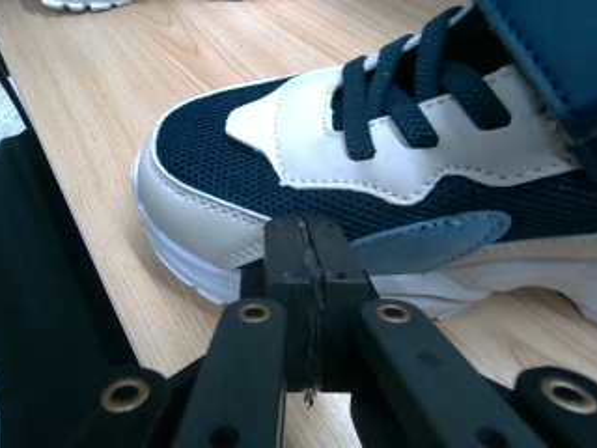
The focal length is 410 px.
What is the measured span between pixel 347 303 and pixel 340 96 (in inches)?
2.83

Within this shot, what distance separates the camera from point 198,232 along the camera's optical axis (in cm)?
12.5

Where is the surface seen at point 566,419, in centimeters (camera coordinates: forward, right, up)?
(5.3, 3.3, -2.4)

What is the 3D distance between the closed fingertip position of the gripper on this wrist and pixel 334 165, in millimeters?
26

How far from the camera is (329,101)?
122 millimetres

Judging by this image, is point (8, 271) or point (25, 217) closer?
point (8, 271)

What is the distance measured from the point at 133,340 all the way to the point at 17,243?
150 millimetres

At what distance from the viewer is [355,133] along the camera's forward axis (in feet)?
0.372

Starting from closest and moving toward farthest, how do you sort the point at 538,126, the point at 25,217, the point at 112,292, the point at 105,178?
the point at 538,126
the point at 112,292
the point at 105,178
the point at 25,217

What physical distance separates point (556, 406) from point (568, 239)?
2.66 inches

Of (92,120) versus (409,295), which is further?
(92,120)

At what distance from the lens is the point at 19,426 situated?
17.1cm

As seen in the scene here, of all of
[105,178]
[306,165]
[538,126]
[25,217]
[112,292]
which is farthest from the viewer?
[25,217]

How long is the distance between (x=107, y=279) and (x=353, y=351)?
0.358 feet

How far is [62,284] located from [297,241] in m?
0.181

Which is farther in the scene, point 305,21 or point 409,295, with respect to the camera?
point 305,21

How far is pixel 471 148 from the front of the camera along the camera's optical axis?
0.105 m

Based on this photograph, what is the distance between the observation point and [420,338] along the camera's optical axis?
65 millimetres

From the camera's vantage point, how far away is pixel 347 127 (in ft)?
0.377

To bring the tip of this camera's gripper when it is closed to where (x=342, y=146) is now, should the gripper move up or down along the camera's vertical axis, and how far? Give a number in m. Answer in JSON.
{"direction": "up", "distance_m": 0.028}

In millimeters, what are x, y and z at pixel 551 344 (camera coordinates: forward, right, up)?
(133, 78, -37)

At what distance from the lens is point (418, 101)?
0.112m

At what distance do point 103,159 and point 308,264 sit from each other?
14.3 centimetres

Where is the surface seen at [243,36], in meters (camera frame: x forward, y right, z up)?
(0.242, -0.034, 0.113)

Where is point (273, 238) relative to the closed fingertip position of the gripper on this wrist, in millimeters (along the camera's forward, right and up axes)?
(-21, -5, 3)

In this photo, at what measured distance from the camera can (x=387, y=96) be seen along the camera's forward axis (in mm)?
116

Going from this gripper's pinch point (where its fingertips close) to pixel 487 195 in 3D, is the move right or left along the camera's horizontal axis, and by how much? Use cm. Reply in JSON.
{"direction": "right", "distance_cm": 4.8}
